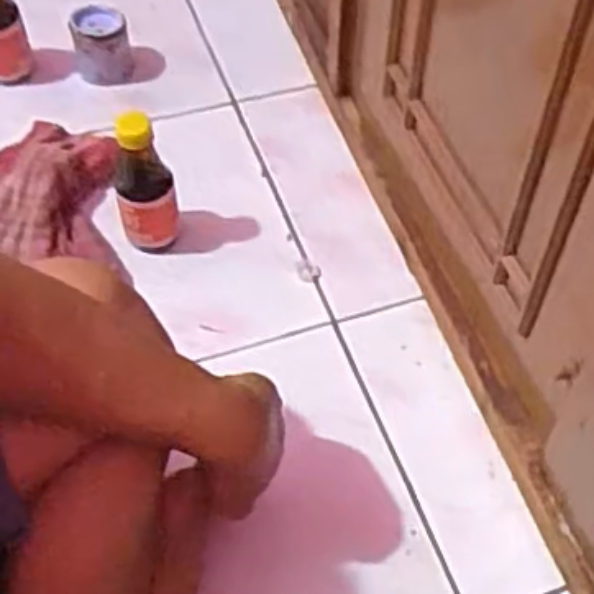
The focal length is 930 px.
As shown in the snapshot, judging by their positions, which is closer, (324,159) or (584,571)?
(584,571)

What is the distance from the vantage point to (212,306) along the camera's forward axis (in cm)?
89.7

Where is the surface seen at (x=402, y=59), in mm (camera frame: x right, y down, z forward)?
(97, -214, 856)

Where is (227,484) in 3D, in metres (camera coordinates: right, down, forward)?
(-0.046, 0.124, 0.610)

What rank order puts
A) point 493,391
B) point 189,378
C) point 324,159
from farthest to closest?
point 324,159 > point 493,391 > point 189,378

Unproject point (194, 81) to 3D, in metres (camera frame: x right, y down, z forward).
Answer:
(-0.119, -0.254, 1.143)

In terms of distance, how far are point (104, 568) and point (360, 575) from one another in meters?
0.226

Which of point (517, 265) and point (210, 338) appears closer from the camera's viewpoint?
point (517, 265)

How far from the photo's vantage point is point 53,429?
59.4 centimetres

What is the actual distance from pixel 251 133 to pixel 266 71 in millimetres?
306

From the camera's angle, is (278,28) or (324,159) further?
(278,28)

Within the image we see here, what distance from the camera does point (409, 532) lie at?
748 millimetres

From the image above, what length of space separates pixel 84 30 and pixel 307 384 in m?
0.532

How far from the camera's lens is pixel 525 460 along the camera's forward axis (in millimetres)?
764

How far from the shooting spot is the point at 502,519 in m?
0.756

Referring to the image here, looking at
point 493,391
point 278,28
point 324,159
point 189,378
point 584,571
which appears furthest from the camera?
point 278,28

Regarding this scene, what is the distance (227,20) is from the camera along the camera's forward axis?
1362mm

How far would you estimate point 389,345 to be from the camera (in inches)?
34.70

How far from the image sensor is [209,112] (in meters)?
1.085

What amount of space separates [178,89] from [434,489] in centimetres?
59.0

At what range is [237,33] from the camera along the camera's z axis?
1359 mm

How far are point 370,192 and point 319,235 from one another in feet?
0.233

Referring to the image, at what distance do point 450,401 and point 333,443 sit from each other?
11.7 centimetres
